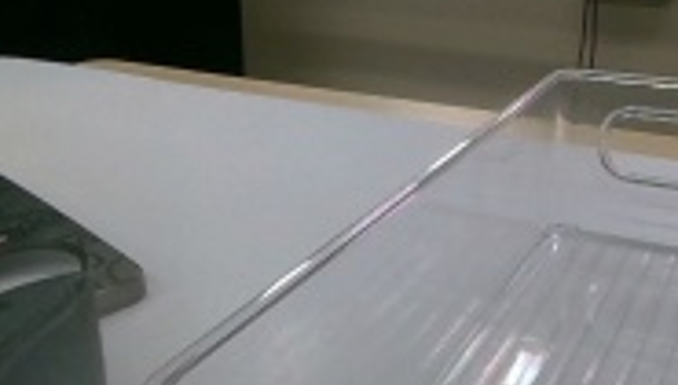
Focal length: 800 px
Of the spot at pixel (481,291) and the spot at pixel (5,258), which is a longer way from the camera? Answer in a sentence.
For the spot at pixel (481,291) versus the spot at pixel (5,258), the deeper object is the spot at pixel (5,258).
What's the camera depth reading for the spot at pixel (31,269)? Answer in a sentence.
The z-distance from the camera to the spot at pixel (31,269) is 33.8 centimeters.
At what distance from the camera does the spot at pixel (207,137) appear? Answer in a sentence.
From the look of it, the spot at pixel (207,137) is 50.8 centimeters from the camera.
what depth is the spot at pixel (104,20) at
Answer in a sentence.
Measured from the camera, the spot at pixel (104,20) is 159.1 centimeters away.
